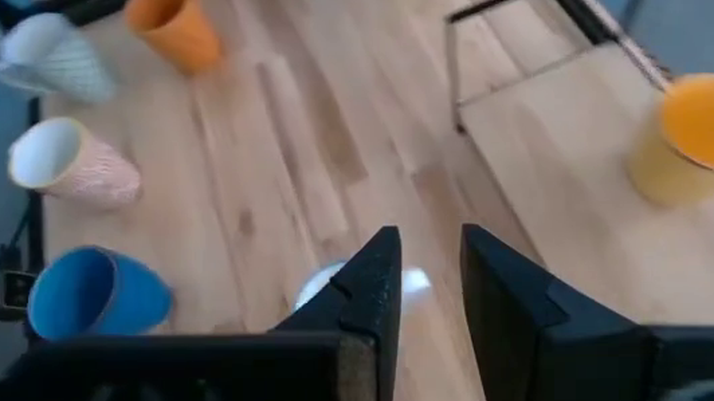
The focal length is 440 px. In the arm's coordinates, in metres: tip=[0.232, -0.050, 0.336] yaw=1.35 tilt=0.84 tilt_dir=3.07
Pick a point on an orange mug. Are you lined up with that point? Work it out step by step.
Orange mug: pixel (713, 136)
Where the gripper would land, going straight down: (462, 352)
Gap right in the image ≈ 0.200 m
Gap up in the image ≈ 0.137 m
Image right, in the arm's axes = (cos(yaw), sin(yaw)) = (cos(1.35), sin(1.35)) = (0.219, 0.976)
Image up, in the arm's axes = (-sin(yaw), cos(yaw)) = (-0.976, 0.219)
Move = gap right · image right + gap up · image up = 0.200 · (0.219, 0.976) + 0.137 · (-0.976, 0.219) = (-0.090, 0.225) m
Goal = tip + move = (0.232, -0.050) + (-0.090, 0.225) = (0.142, 0.175) m
Length of the move = √((-0.090)² + 0.225²) = 0.242 m
Lined up (within 0.02 m)? 0.242 ≥ 0.02, so no
